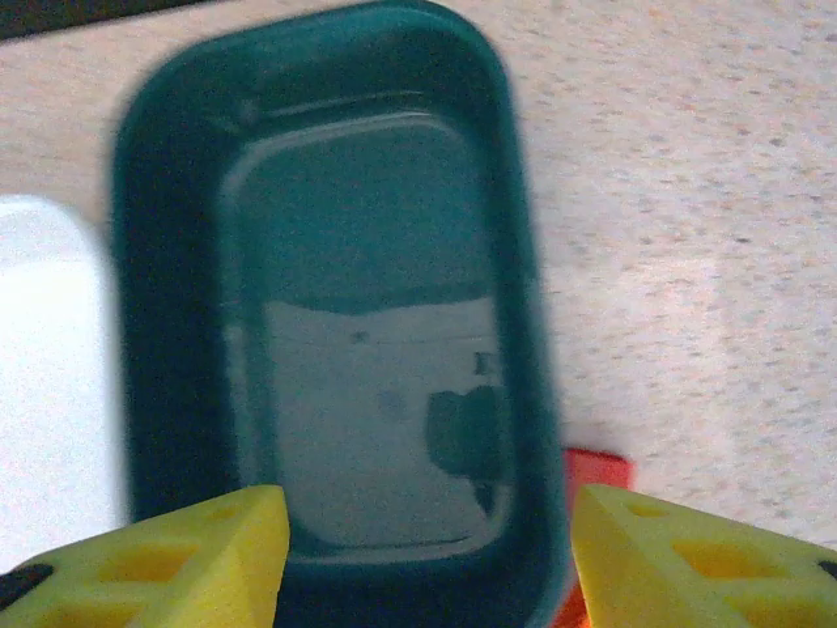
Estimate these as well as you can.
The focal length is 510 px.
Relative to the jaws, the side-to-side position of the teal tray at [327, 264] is 0.047 metres left.
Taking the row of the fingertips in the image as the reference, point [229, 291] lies above it.
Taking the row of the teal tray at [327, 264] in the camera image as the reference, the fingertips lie below it.
